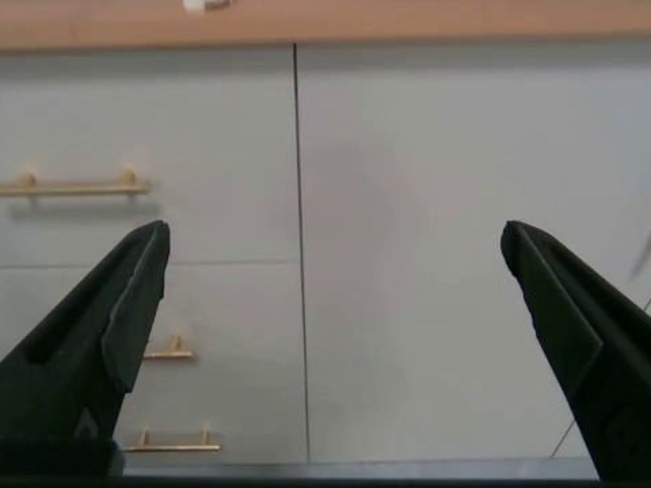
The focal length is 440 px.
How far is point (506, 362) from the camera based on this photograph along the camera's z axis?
2.004ft

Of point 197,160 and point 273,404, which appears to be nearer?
point 197,160

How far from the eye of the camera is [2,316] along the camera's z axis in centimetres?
49.4

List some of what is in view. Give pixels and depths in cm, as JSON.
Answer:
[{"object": "drawer fronts", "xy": [77, 204], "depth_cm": 39.8}]

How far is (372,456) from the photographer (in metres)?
0.764

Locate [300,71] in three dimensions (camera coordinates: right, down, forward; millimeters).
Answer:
(-20, -130, 329)

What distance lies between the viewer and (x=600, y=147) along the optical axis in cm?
39.2

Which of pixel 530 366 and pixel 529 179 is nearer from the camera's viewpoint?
pixel 529 179

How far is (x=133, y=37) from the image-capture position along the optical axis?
29.8 cm

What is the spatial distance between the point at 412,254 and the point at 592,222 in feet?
0.594

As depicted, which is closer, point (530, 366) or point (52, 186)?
point (52, 186)

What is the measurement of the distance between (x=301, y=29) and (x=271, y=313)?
12.35 inches

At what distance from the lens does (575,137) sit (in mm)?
384

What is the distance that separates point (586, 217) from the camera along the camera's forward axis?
17.60 inches

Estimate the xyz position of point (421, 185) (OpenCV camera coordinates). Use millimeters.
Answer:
(86, -54, 407)

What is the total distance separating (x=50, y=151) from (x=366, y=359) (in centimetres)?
42.8

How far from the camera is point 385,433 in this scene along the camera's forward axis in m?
0.715

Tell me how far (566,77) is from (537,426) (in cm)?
60.7
